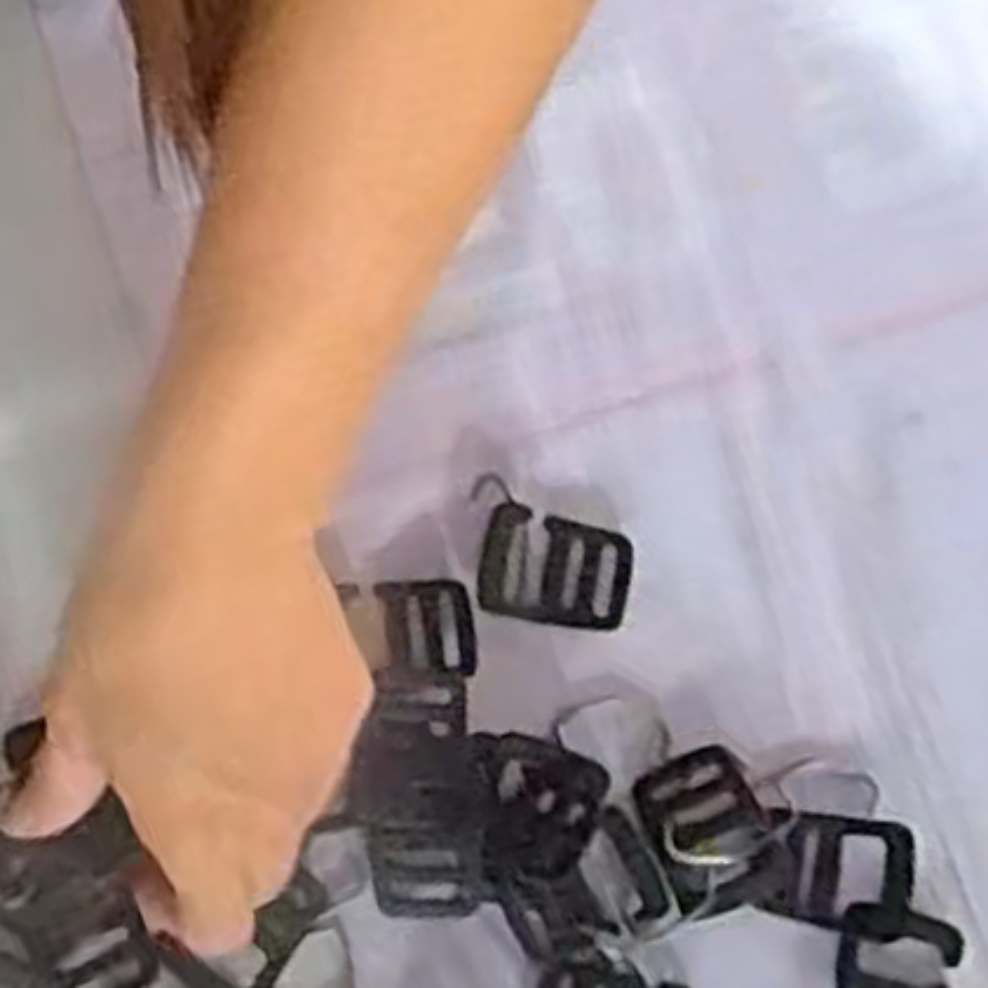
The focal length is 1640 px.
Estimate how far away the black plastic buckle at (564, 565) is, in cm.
46.6
